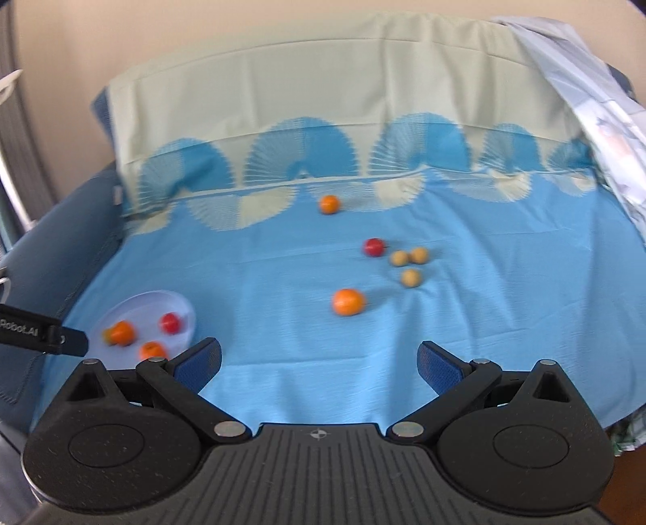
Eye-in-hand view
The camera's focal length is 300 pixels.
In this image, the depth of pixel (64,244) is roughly 44.5 centimeters.
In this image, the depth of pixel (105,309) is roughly 45.0 centimeters.
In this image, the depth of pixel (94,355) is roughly 35.1 centimeters.
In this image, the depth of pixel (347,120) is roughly 64.1 centimeters.
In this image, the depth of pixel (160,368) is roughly 8.2 centimeters.
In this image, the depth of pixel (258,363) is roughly 34.8 centimeters.
